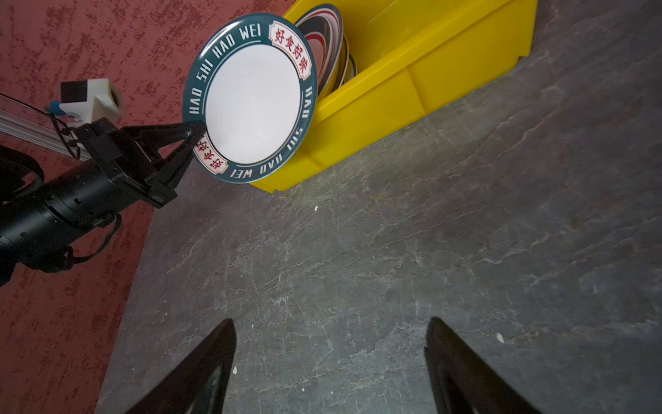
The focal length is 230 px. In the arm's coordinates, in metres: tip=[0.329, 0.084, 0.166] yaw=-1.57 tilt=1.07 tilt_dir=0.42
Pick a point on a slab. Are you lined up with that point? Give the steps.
Slab: pixel (316, 208)
Going straight down, the gripper lands at: (430, 333)
Gap right in the image ~ -0.126 m
Gap up in the image ~ 0.144 m
Image right, in the arm's axes = (cos(yaw), sin(yaw)) = (cos(-1.57), sin(-1.57)) = (0.001, -1.000)
Image up, in the arm's axes = (-sin(yaw), cos(yaw)) = (1.000, 0.001)
Move = gap right * image right + gap up * image up = -0.126 * (0.001, -1.000) + 0.144 * (1.000, 0.001) = (0.144, 0.126) m
Goal = tip + move = (0.329, 0.084) + (0.144, 0.126) = (0.473, 0.210) m
Distance to move = sqrt(0.144**2 + 0.126**2) = 0.191 m
Lined up (within 0.02 m)? 0.191 >= 0.02, so no
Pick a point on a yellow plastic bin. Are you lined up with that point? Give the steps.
Yellow plastic bin: pixel (448, 71)
Going straight down, the gripper lands at: (430, 333)
Gap right in the image ~ 0.069 m
Gap up in the image ~ 0.205 m
Image right, in the arm's axes = (cos(yaw), sin(yaw)) = (cos(-1.57), sin(-1.57)) = (0.001, -1.000)
Image up, in the arm's axes = (-sin(yaw), cos(yaw)) = (1.000, 0.001)
Move = gap right * image right + gap up * image up = 0.069 * (0.001, -1.000) + 0.205 * (1.000, 0.001) = (0.205, -0.069) m
Goal = tip + move = (0.329, 0.084) + (0.205, -0.069) = (0.534, 0.015) m
Distance to move = sqrt(0.205**2 + (-0.069)**2) = 0.216 m
Lined up (within 0.02 m)? 0.216 >= 0.02, so no
